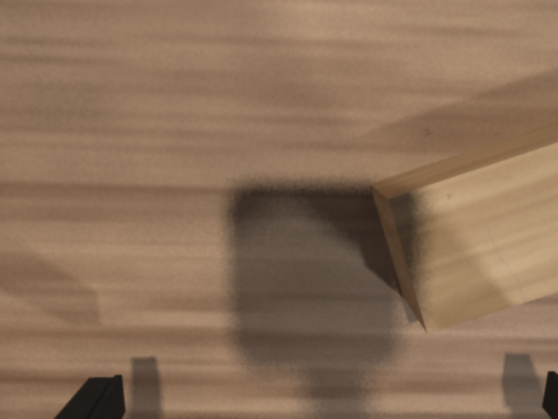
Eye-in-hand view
camera depth of pixel (x=148, y=46)	3.4 inches
measured distance pixel (x=146, y=294) to the block at (x=527, y=213)	3.1 inches
depth at the block at (x=527, y=213)	3.1 inches
pixel (x=547, y=87) to pixel (x=19, y=243) straight line	4.5 inches
